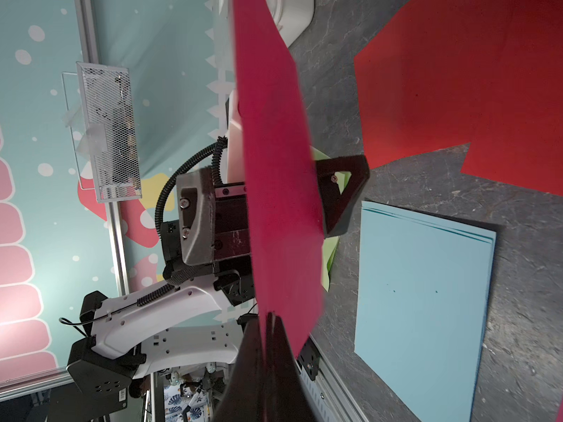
Operator: How far is the point at [26, 224] from me, looking through this camera?
[1] 0.91 m
[2] 0.54 m
[3] 1.56 m
[4] 0.31 m
Robot: 2
Operator: Relative to the camera, is the point at [208, 80] farther off than the point at [428, 103]?
[1] No
[2] Yes
Robot: 2
Operator: Next: the point at [144, 56] or the point at [403, 21], which is closer to the camera?
[1] the point at [403, 21]
[2] the point at [144, 56]
Robot: 1
Operator: Determine the additional camera distance of the point at [86, 270] over the point at [502, 59].
[1] 0.21 m
[2] 0.86 m
[3] 0.10 m
[4] 0.42 m
Robot: 4
Operator: Distance, the point at [403, 21] to the point at [26, 224]?
[1] 0.85 m
[2] 1.31 m
[3] 0.55 m
Robot: 1
Operator: What is the distance between the point at [428, 103] and the point at [502, 59], measured point to point?
[1] 0.03 m
[2] 0.06 m
Robot: 2
